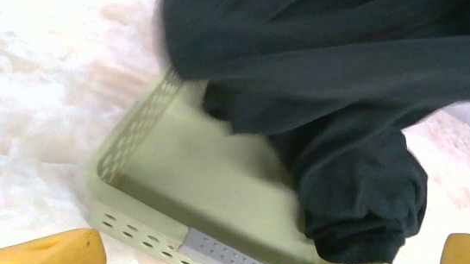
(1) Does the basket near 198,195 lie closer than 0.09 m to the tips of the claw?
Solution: No
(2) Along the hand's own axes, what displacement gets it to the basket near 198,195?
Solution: Left 0.063 m; down 0.110 m; forward 0.164 m
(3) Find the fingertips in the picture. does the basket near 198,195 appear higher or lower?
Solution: Higher
